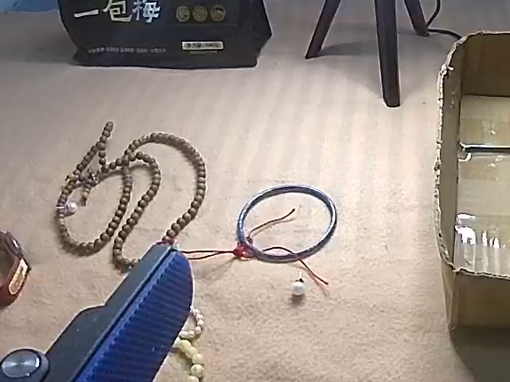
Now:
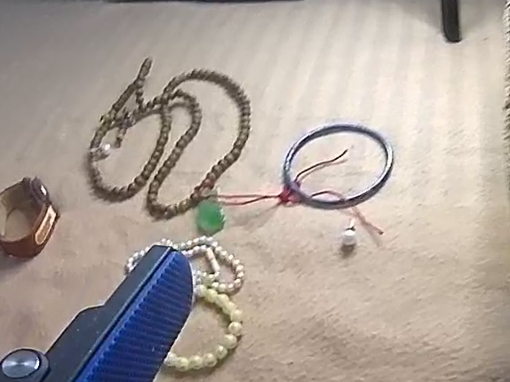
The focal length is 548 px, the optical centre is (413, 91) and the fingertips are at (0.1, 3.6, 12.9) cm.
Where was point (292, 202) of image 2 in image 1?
[246, 257]
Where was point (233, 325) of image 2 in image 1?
[195, 367]
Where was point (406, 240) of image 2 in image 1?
[350, 290]
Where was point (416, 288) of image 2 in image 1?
[360, 333]
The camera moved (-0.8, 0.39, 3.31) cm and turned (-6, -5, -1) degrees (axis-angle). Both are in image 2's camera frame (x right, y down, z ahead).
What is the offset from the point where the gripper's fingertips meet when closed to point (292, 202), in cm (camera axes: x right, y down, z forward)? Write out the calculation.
Same point in image 1: (246, 257)
Lens distortion: too large to triangulate
Depth ≈ 32.8 cm
Right of the camera ≈ -7.5 cm
Down from the camera ≈ 6.8 cm
From the fingertips = (right, down, depth) − fingertips = (-7.5, 6.8, 32.8) − (0.1, 3.6, 12.9) = (-7.6, 3.2, 19.9) cm
Between the fingers? no
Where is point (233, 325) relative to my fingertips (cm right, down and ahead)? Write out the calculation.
Same point in image 1: (195, 367)
Lens distortion: too large to triangulate
Depth ≈ 25.7 cm
Right of the camera ≈ -9.4 cm
Down from the camera ≈ 12.2 cm
From the fingertips = (right, down, depth) − fingertips = (-9.4, 12.2, 25.7) − (0.1, 3.6, 12.9) = (-9.5, 8.6, 12.8) cm
Between the fingers? no
